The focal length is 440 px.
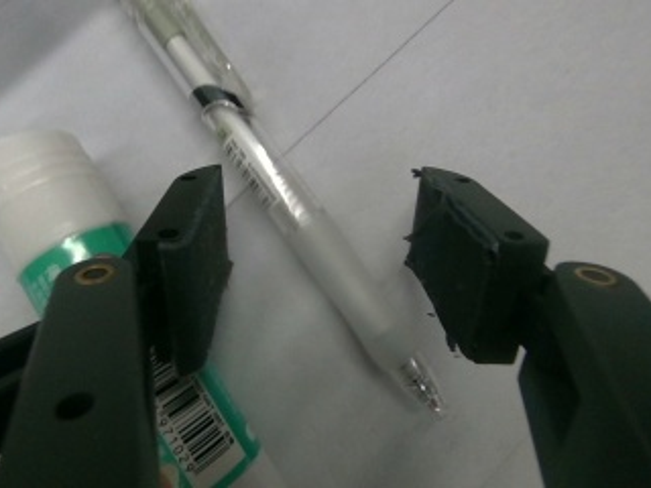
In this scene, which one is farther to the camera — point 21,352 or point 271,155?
point 271,155

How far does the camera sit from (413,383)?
4.19 inches

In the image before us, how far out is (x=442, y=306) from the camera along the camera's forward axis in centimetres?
8.5

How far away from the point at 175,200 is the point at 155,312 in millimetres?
22

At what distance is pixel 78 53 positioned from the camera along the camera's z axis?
11.3 centimetres

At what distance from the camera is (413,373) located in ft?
0.35

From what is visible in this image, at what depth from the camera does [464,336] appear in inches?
3.05

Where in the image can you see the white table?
[570, 92]

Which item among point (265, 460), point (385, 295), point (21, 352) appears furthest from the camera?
point (385, 295)

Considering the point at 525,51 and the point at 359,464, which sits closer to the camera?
the point at 359,464

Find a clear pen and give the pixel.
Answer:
(308, 218)

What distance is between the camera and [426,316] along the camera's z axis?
4.44 inches

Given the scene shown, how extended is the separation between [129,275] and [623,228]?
0.403 feet

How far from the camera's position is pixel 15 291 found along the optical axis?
0.339 ft

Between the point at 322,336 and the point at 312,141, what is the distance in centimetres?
5.0

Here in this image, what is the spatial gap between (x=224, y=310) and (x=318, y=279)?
0.02m

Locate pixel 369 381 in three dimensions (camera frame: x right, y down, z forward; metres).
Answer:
(0.010, 0.033, 0.109)

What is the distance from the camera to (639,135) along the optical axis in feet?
0.42

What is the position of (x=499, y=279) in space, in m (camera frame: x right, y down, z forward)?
(0.027, 0.006, 0.071)
